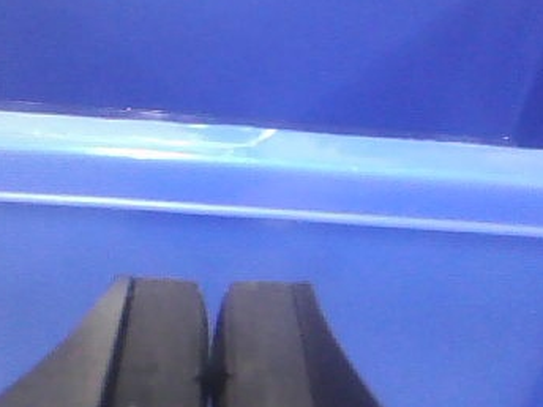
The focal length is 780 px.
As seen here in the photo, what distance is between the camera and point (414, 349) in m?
0.224

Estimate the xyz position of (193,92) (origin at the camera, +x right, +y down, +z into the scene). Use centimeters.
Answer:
(-5.2, -7.4, 51.0)

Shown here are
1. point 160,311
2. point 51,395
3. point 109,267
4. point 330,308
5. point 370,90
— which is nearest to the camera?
point 51,395

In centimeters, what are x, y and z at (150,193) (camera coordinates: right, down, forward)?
(-2.7, -0.2, 17.1)

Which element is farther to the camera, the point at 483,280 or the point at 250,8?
the point at 250,8

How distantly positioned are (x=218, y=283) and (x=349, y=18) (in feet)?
1.083

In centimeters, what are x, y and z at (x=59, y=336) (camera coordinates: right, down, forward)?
(-6.1, 3.9, 22.3)

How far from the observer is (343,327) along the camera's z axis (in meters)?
0.224

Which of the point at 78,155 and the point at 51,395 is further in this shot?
the point at 78,155

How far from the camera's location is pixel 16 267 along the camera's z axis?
19.6 cm

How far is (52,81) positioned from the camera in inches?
19.38

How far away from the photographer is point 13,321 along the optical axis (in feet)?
0.683

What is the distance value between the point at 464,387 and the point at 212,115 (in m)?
0.318

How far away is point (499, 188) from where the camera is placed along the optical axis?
187 millimetres

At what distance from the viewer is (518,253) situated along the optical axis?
0.665 feet

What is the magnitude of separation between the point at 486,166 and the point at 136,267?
0.290 feet

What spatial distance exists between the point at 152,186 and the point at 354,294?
6.5 centimetres

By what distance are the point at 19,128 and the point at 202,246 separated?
5.2cm

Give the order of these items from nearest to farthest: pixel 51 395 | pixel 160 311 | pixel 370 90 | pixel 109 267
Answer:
pixel 51 395 < pixel 160 311 < pixel 109 267 < pixel 370 90

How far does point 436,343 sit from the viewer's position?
0.733 ft

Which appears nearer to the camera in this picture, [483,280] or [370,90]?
[483,280]

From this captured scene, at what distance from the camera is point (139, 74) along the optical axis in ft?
1.647

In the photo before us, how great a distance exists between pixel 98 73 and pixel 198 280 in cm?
32.2
